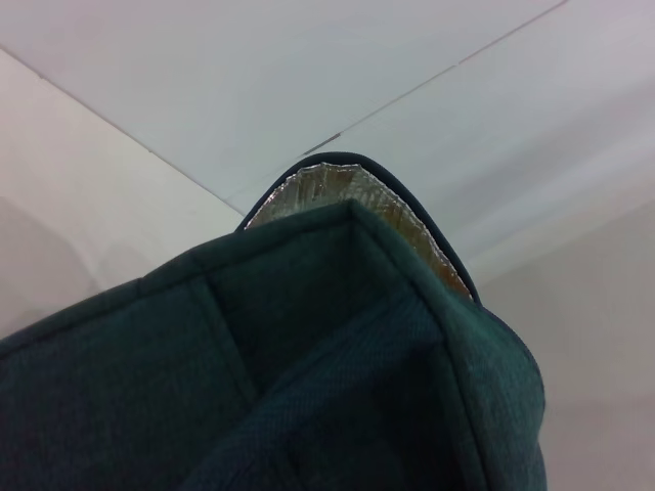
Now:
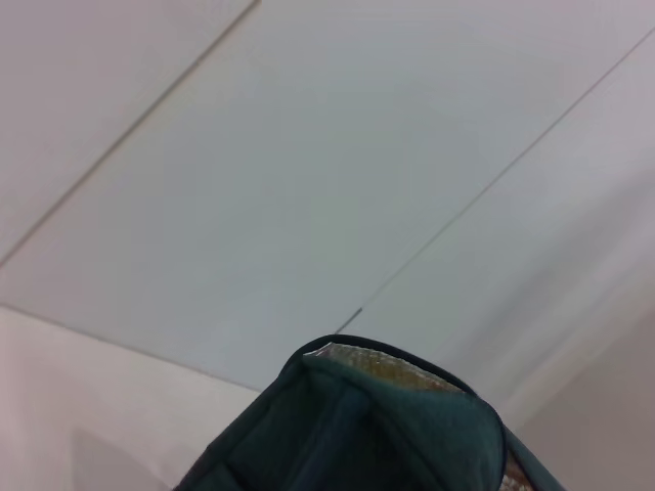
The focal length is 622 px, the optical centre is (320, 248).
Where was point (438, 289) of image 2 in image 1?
[423, 136]
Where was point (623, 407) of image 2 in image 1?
[552, 305]
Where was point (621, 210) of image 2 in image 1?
[630, 105]
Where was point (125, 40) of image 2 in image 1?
out of view
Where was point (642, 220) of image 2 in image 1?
[643, 123]
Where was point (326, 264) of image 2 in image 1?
[316, 66]
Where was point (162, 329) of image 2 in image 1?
[114, 85]
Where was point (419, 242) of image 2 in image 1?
[421, 73]
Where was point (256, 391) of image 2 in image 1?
[207, 190]
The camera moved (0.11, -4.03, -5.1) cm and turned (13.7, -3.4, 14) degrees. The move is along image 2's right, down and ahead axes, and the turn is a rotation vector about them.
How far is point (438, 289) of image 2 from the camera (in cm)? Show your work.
Same point in image 1: (423, 136)
Lens distortion: small
With the camera's turn undone = (423, 136) rotated by (-13.7, 3.4, -14) degrees = (447, 258)
Disparity in y = 258 - 289 = -31 px
Pixels from centre = 258 - 248 = 10 px
Depth = (focal length · move down - pixels from centre · move ahead) / disparity = (622 · (-4.03) - 10 · (-5.1)) / (-31) = (-2506.66 - (-51)) / (-31) = -2455.66 / (-31) = 79.2 cm
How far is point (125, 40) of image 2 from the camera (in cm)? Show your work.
Same point in image 1: out of view, so can't triangulate
Estimated depth ≈ 34.6 cm
